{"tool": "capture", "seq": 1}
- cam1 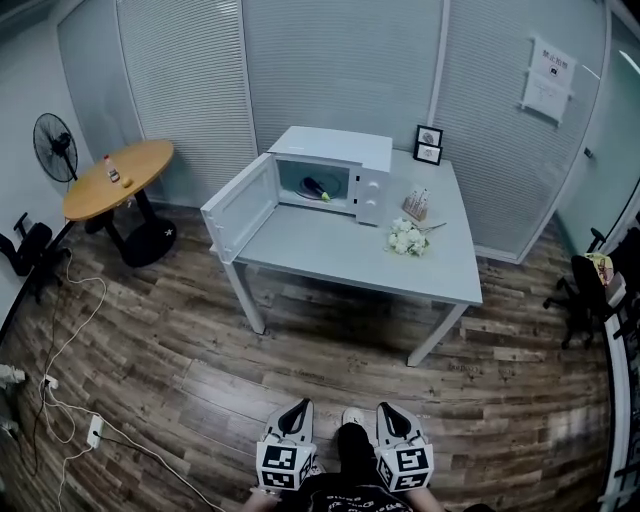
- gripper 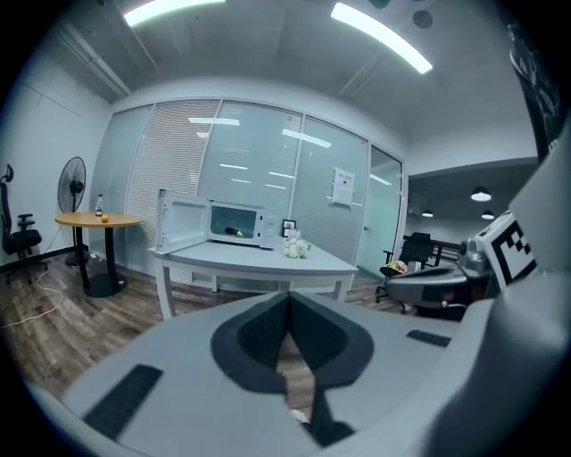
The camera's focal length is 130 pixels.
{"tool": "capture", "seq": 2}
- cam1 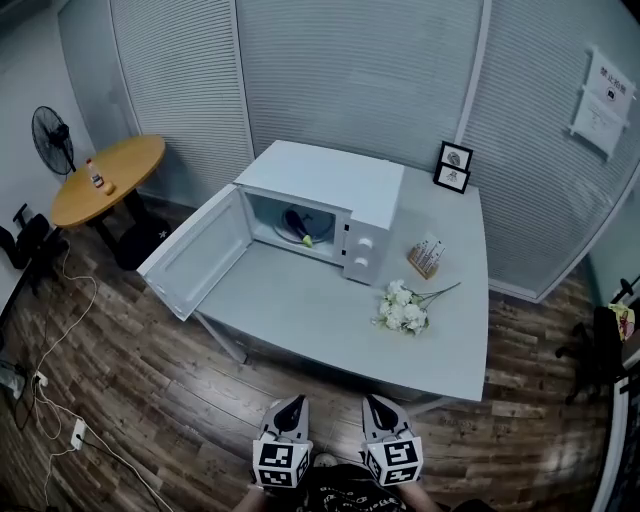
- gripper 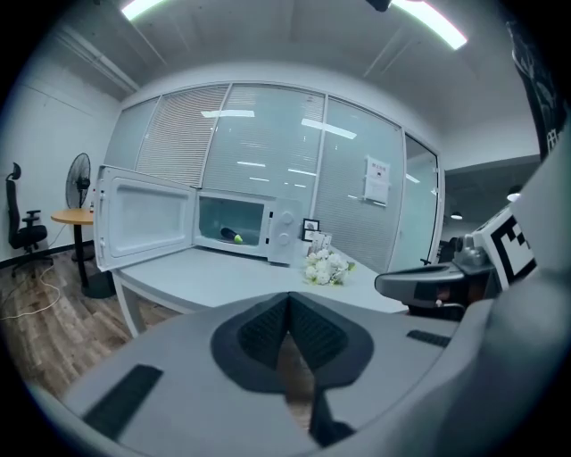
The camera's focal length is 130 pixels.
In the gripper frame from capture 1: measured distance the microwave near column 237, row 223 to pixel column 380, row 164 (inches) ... 96.5
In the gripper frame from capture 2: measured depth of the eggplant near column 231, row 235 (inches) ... 21.4
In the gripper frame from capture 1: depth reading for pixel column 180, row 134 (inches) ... 46.3
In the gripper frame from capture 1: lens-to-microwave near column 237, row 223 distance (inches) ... 35.6
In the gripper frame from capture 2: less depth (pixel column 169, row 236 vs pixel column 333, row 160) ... pixel column 169, row 236
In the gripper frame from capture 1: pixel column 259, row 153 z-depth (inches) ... 55.1
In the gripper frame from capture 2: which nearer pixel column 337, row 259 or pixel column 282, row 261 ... pixel column 337, row 259
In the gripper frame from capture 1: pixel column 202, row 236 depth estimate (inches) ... 26.9
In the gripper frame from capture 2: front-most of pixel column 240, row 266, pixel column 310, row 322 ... pixel column 310, row 322
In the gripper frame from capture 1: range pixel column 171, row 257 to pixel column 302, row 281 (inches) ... 22.3
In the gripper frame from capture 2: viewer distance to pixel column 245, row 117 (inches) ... 42.6
